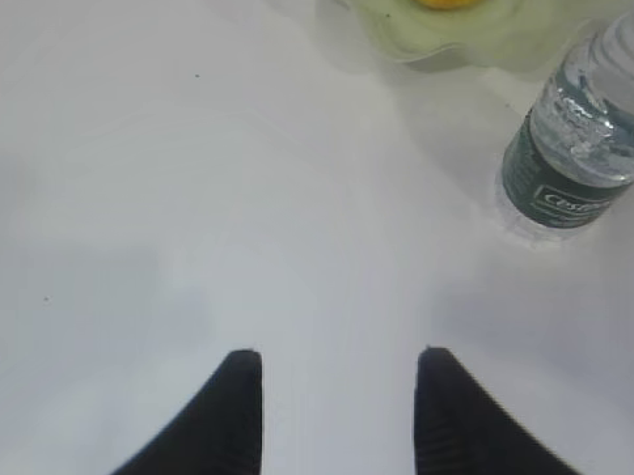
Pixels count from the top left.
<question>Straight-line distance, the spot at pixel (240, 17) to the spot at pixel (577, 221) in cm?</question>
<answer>24.8 cm</answer>
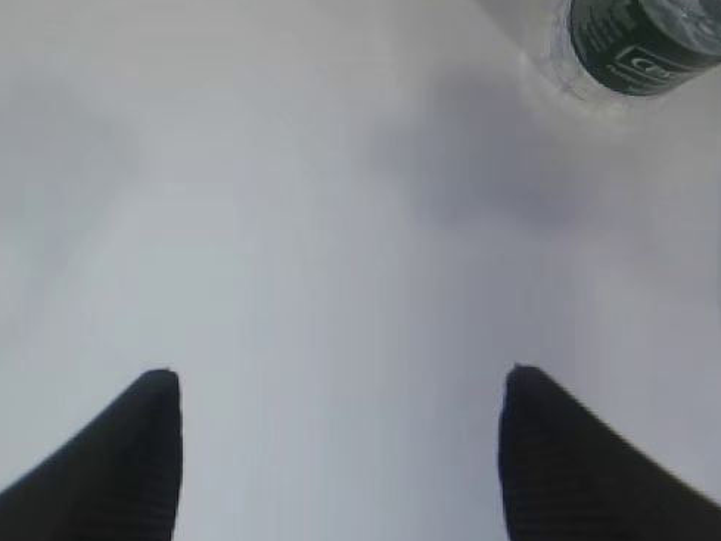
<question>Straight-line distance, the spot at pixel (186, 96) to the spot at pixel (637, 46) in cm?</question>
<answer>18.2 cm</answer>
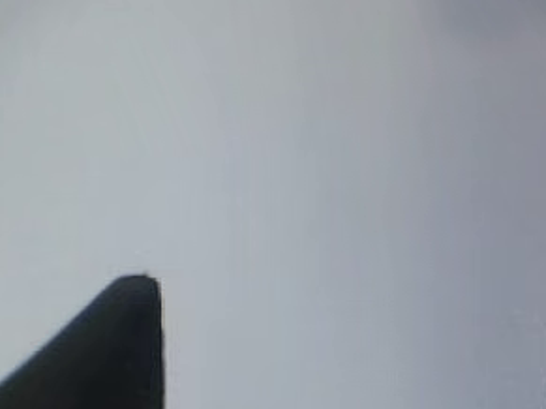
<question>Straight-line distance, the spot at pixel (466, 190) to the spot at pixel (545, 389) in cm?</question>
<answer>7.3 cm</answer>
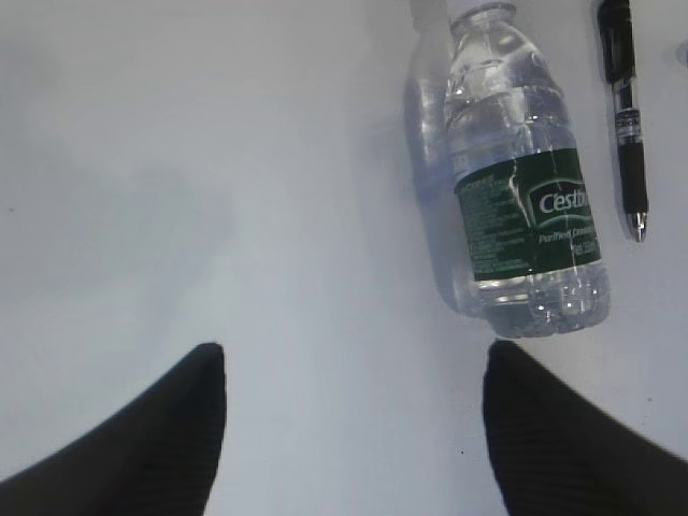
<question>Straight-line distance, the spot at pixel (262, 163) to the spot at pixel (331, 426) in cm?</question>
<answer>15.1 cm</answer>
